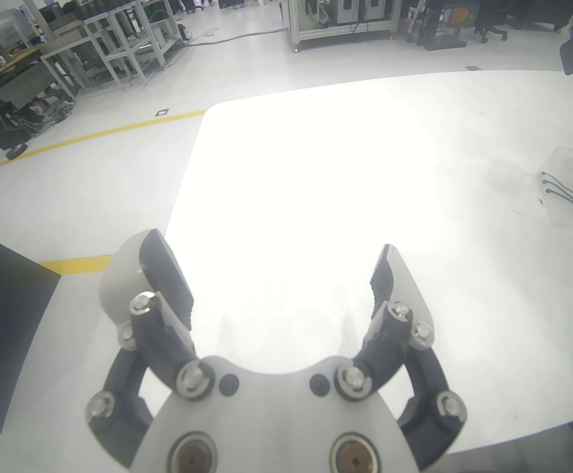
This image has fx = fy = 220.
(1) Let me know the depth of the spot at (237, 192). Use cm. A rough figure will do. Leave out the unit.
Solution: 31
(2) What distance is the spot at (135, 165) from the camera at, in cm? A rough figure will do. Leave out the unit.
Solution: 162
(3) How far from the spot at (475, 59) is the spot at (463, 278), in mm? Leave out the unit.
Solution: 3007
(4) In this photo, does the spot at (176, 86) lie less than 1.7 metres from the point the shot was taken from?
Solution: no
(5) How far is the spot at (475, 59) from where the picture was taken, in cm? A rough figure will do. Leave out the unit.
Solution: 187
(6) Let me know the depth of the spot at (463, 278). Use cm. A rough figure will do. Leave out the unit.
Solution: 20
